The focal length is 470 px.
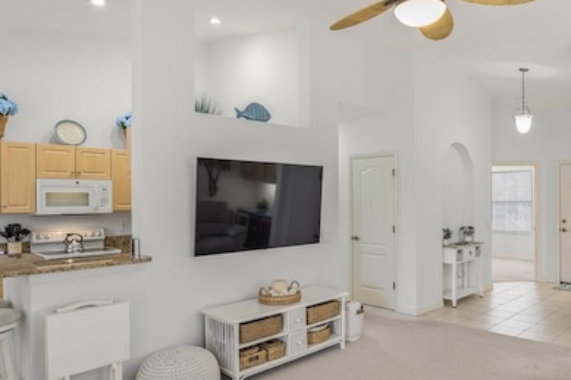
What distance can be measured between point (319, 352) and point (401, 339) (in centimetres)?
88

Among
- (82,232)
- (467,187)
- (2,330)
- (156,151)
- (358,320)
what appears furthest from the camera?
(467,187)

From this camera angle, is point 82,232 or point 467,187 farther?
point 467,187

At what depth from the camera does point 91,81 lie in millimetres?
5488

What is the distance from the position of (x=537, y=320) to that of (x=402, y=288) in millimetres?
1611

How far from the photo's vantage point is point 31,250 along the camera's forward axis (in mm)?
5074

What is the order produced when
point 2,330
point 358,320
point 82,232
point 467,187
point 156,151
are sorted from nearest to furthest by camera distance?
1. point 2,330
2. point 156,151
3. point 358,320
4. point 82,232
5. point 467,187

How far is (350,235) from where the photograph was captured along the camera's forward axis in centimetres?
621

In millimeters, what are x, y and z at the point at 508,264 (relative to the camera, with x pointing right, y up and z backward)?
(4821, -1617, -9604)

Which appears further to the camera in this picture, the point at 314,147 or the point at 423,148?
the point at 423,148

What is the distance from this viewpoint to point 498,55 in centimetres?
505

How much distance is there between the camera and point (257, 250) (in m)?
4.12

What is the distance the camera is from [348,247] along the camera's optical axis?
20.3ft

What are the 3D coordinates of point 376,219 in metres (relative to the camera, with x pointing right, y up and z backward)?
(1.17, -0.38, -5.86)

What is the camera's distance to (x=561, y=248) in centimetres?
737

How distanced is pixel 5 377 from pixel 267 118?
116 inches

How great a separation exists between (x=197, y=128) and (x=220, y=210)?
2.22 feet

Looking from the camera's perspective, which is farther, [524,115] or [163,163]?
[524,115]

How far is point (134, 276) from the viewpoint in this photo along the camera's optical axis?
351 cm

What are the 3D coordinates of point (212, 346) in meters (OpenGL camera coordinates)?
(-0.56, -1.24, -3.75)

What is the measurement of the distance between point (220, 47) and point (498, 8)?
314 centimetres

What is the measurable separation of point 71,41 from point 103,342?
359cm

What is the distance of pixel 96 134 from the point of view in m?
5.53
